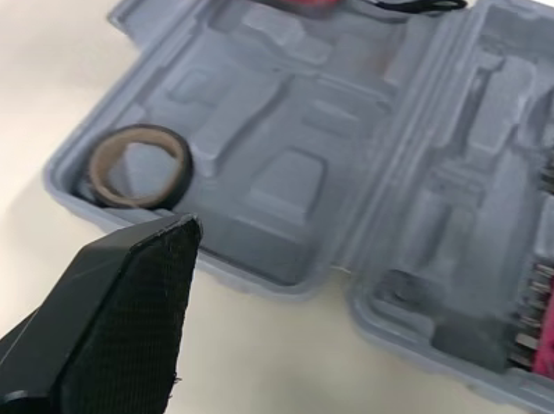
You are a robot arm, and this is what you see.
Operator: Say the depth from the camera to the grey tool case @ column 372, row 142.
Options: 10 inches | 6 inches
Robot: 10 inches
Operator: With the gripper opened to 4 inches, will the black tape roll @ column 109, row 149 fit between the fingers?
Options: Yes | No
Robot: Yes
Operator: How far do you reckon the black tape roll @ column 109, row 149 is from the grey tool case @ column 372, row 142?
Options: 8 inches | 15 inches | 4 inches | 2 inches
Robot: 4 inches
